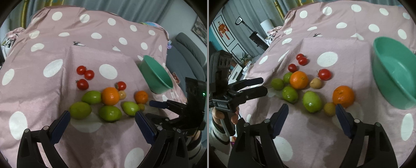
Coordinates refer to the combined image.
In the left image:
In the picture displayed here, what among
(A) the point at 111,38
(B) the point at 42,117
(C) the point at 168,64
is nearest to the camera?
(B) the point at 42,117

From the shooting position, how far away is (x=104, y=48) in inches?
14.43

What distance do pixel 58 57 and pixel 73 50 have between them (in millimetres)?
66

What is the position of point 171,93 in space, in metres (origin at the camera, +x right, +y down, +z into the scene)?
(0.470, 0.033, 0.401)

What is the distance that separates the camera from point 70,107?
0.466 ft

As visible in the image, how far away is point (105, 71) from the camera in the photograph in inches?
10.69

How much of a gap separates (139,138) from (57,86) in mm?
231

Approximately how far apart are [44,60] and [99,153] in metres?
0.30

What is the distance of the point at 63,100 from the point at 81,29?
471 mm

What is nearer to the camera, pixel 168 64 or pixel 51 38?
pixel 51 38

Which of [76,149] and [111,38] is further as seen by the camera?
[111,38]

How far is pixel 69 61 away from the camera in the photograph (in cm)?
21.3

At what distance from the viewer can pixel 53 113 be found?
0.395 ft

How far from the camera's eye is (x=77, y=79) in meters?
0.21

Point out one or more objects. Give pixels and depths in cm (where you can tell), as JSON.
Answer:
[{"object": "pink polka-dot cloth", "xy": [38, 77], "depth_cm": 16.8}, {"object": "grey sofa", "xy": [187, 54]}]

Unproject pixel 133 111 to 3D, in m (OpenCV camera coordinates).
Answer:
(0.075, 0.057, 0.181)

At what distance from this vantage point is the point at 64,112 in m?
0.10

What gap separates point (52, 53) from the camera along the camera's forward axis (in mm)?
226
